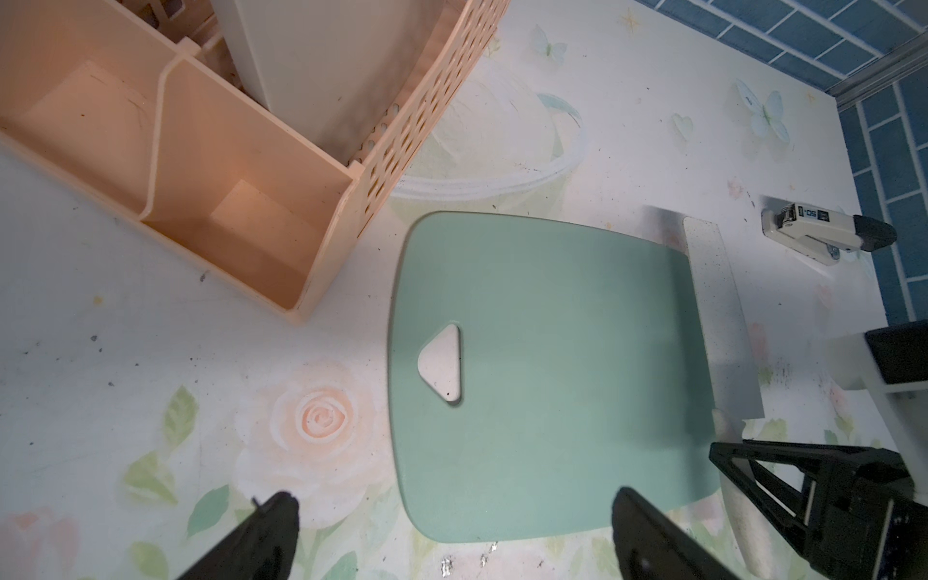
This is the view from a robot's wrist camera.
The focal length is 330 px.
How far forward must the end effector still travel before its fingertips draw level with the mint-green plastic cutting board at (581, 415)? -> It's 14.4 cm.
What's the left-right separation from the fingertips to the mint-green plastic cutting board? -> Looks like 10.7 cm right.
